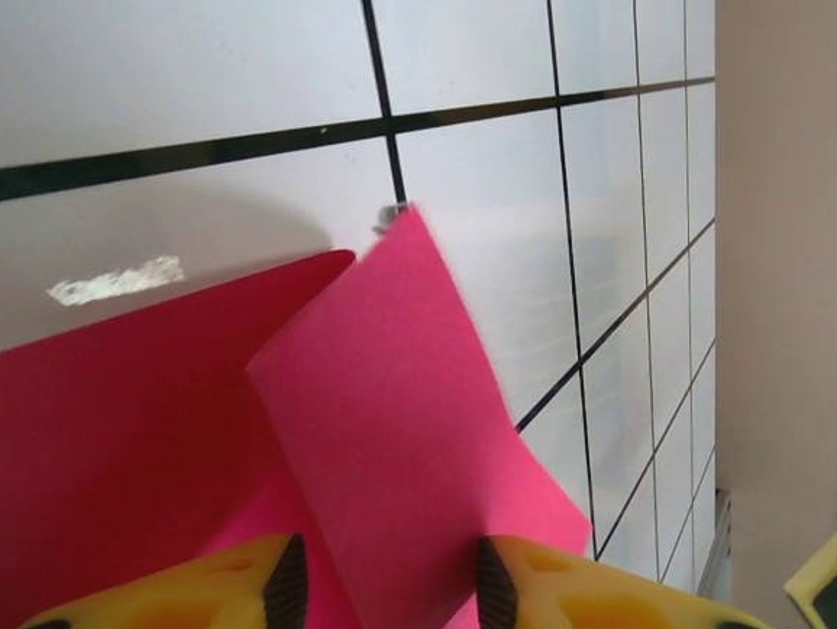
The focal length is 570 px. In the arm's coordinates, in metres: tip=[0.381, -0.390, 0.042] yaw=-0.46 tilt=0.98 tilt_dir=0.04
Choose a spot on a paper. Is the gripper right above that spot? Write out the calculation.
Paper: pixel (410, 463)
Going straight down, the gripper lands at: (392, 560)
Offset right in the picture ≈ 0.002 m
Offset up in the picture ≈ 0.016 m
Picture right, in the arm's axes = (cos(yaw), sin(yaw)) = (cos(-0.46), sin(-0.46)) = (0.896, -0.444)
Picture up, in the arm's axes = (-sin(yaw), cos(yaw)) = (0.444, 0.896)
Move = offset right × picture right + offset up × picture up = 0.002 × (0.896, -0.444) + 0.016 × (0.444, 0.896) = (0.009, 0.013) m
Target = tip + move = (0.381, -0.390) + (0.009, 0.013) = (0.390, -0.377) m
Distance to move = √(0.009² + 0.013²) = 0.016 m
Lined up (within 0.02 m)? 0.016 < 0.02, so yes
